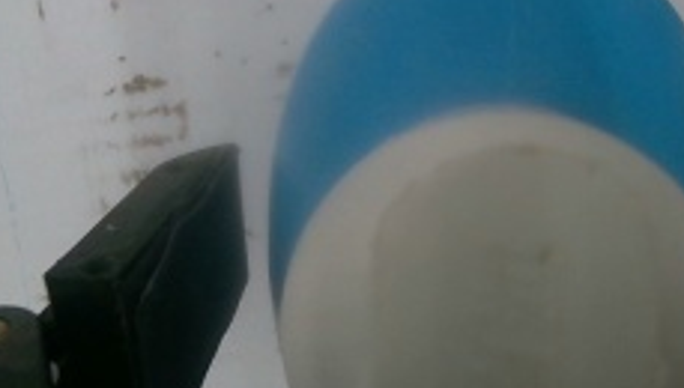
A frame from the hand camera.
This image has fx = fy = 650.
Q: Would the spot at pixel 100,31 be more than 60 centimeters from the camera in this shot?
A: No.
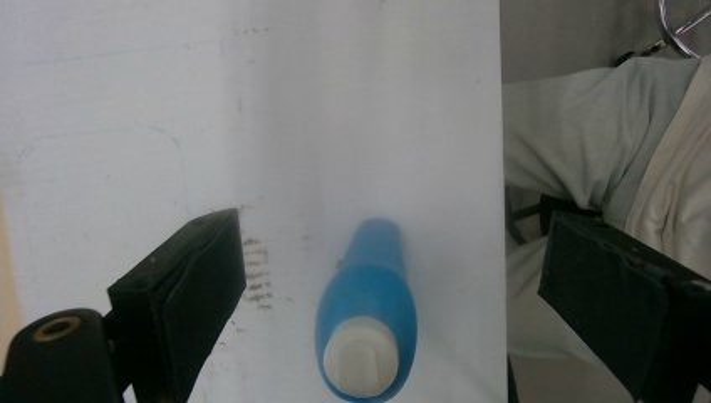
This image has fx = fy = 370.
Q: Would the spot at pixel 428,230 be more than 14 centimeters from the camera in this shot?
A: Yes.
